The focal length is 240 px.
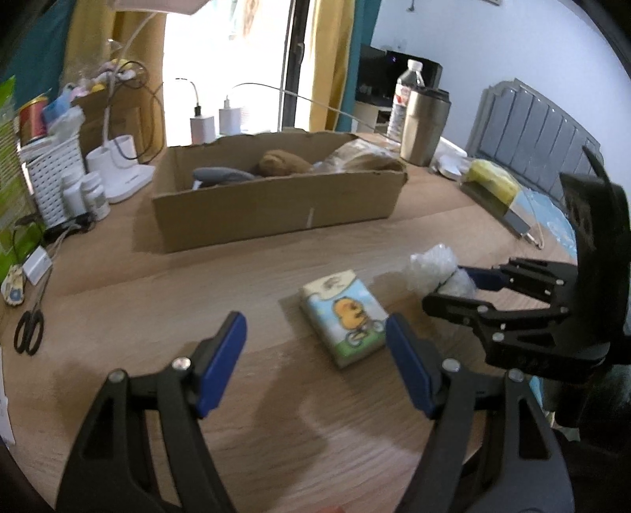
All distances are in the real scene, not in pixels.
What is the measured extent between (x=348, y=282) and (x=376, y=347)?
5.3 cm

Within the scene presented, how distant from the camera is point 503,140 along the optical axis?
4.700 feet

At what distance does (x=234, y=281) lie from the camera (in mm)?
197

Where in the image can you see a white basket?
(51, 178)

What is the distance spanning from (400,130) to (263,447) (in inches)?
23.72

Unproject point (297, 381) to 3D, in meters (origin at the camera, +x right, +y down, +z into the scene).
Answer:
(-0.011, 0.083, 0.143)

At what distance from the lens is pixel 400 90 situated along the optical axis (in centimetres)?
43.7

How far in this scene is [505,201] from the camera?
0.367 m

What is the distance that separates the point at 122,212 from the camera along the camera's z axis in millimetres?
245

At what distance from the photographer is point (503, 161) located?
1526 millimetres

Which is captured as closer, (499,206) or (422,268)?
(422,268)

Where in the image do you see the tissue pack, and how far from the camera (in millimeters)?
(345, 316), 155 millimeters

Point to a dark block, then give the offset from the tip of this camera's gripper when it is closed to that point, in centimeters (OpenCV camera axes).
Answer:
[515,220], offset (37.8, -9.9, 20.1)

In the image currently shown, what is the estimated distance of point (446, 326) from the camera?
168mm

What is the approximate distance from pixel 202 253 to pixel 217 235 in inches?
0.90

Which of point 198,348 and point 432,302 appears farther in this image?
point 432,302

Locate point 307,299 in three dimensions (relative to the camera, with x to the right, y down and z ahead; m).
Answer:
(-0.004, 0.031, 0.166)

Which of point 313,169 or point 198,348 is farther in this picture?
point 313,169

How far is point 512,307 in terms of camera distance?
0.201 metres

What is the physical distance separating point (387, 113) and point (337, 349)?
1.480 m
